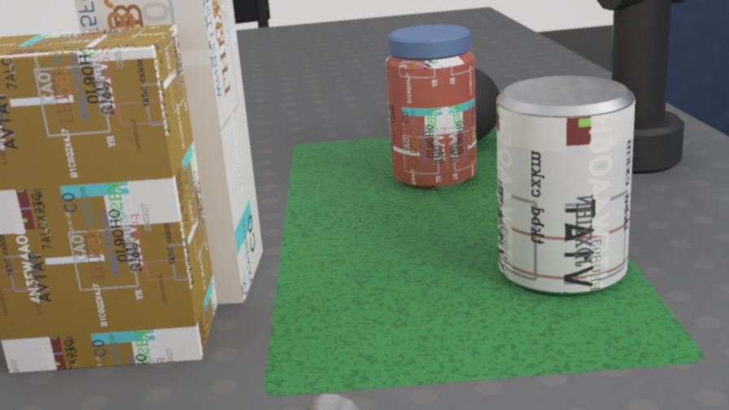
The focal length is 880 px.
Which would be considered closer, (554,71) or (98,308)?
(98,308)

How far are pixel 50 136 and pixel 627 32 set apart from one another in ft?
1.381

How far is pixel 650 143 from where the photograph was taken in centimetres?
64.9

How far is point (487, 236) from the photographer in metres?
0.574

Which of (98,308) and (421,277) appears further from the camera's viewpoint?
(421,277)

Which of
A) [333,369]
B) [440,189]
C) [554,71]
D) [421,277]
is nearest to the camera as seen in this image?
[333,369]

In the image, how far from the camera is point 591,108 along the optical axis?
1.470 ft

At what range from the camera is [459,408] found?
1.306 ft

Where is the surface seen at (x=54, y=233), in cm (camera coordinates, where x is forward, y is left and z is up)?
(42.5, 15.1, -1.4)

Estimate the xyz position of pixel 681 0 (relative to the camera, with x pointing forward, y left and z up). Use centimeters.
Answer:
(64.0, -23.2, 15.0)

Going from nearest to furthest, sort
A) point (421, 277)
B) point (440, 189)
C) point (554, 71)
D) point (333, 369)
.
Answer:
1. point (333, 369)
2. point (421, 277)
3. point (440, 189)
4. point (554, 71)

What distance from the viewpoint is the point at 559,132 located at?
45.1 centimetres

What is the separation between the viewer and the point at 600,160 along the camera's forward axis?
45.7 centimetres

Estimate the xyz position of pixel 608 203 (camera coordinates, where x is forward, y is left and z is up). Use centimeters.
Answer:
(46.9, -13.1, 0.1)

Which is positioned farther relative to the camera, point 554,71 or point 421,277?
point 554,71

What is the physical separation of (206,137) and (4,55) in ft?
0.367

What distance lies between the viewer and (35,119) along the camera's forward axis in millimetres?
404

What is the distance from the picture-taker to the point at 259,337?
47.1 cm

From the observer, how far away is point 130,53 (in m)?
0.394

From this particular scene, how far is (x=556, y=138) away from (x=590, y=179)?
2.9 cm

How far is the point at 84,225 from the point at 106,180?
27 mm

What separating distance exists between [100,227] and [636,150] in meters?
0.405

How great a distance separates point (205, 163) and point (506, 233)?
0.173 meters
